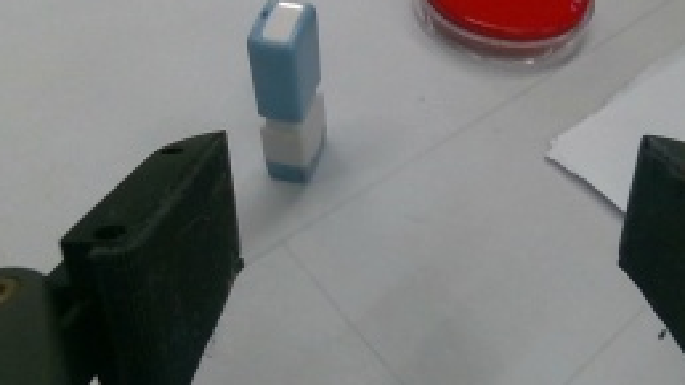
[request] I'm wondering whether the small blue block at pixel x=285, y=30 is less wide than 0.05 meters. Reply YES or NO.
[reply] YES
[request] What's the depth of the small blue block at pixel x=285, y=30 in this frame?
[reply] Approximately 15.9 centimeters
